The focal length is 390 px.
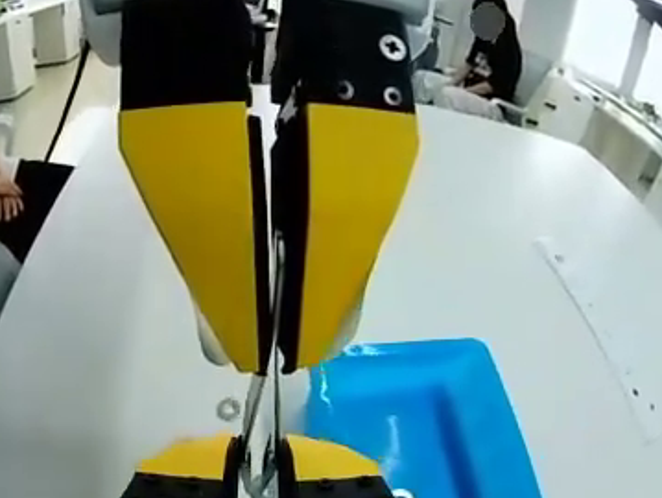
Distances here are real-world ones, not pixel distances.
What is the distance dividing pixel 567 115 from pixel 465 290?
3193 mm

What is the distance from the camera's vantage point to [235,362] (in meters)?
0.066

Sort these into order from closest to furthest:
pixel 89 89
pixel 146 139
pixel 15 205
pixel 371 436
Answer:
pixel 146 139 → pixel 371 436 → pixel 15 205 → pixel 89 89

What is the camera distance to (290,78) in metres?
0.067

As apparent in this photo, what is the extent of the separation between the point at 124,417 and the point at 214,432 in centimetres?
5.8

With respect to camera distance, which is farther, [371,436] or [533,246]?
[533,246]

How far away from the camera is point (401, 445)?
22.8 cm

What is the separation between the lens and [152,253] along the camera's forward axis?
1.024 feet

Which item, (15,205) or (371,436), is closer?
(371,436)

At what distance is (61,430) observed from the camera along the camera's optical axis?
178mm

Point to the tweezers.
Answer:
(253, 415)

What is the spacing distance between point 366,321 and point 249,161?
0.260 meters

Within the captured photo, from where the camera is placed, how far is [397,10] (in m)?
0.065

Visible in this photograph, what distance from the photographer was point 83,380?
0.209 metres

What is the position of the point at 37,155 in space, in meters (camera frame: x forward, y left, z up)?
(1.658, 1.586, 0.541)

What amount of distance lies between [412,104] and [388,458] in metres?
0.220

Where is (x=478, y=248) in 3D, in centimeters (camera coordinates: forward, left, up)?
(42.0, -16.8, 0.2)

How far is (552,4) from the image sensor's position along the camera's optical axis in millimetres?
3064
